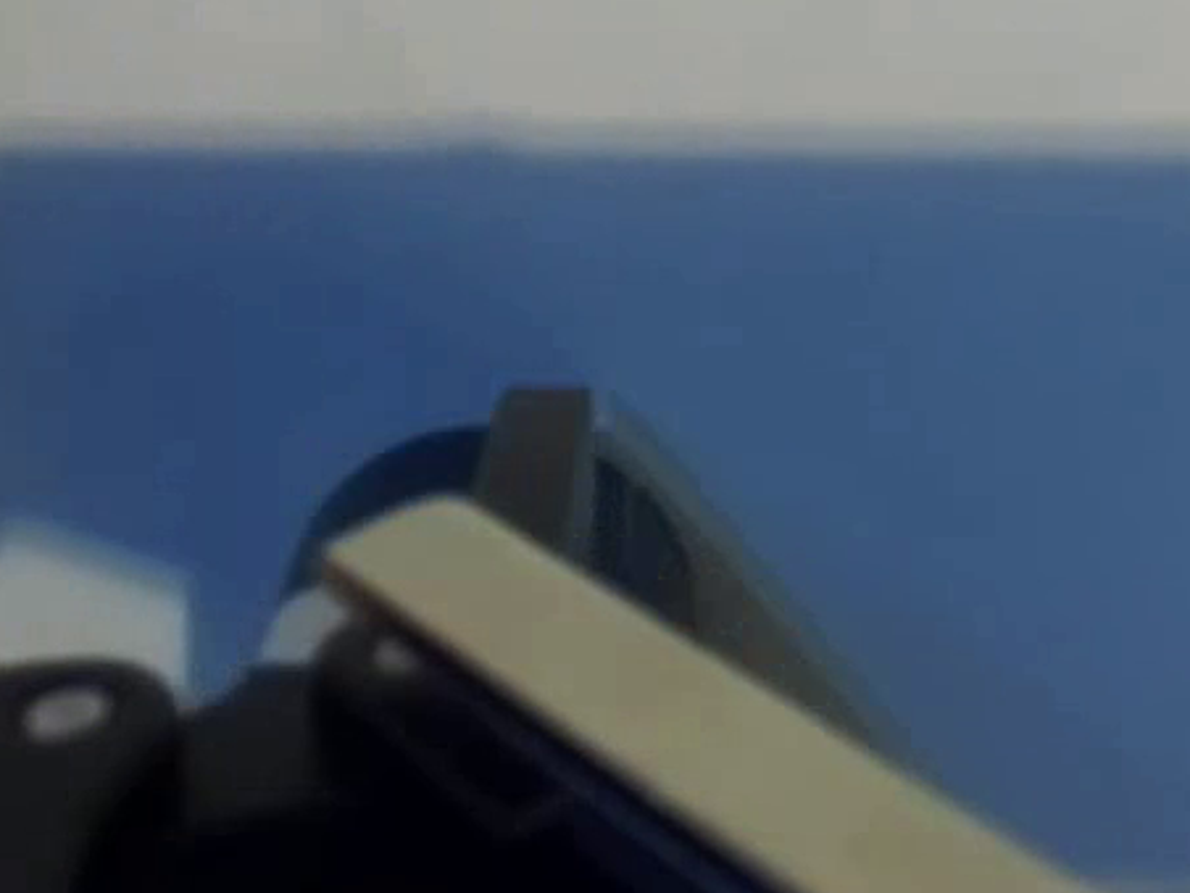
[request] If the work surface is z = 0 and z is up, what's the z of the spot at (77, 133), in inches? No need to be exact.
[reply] 0
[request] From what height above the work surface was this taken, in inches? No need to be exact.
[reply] 8
